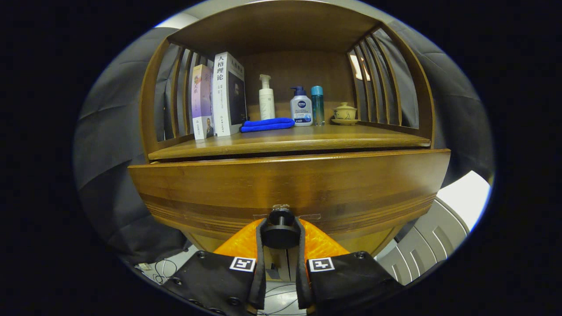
Q1. I'd like to know how much farther the spot at 319,94 is than the spot at 216,180 from where the camera is. Roughly is fine. Spell it out.
A1. Two hundred twenty-four millimetres

Q2. How far apart, point to point, are the spot at 238,99 and the spot at 216,180? Roughly is fine. Spell it out.
A2. Three hundred nineteen millimetres

Q3. How much more depth does the spot at 238,99 have than the spot at 309,165? Roughly is fine. Spell it out.
A3. Two hundred thirty-four millimetres

Q4. The spot at 304,181 is how far from the camera? Roughly is fine. Spell it out.
A4. One hundred forty-four millimetres

Q5. What depth would a depth sensor at the camera report for the spot at 355,203? Roughly is fine. Spell it out.
A5. One hundred forty-seven millimetres

Q6. I want to know how far the spot at 279,114 is from the camera. Roughly is fine. Spell it out.
A6. Four hundred ninety-two millimetres

Q7. Using depth, how far is the spot at 319,94 from the spot at 304,181? Roughly is fine. Spell it out.
A7. Three hundred forty-three millimetres

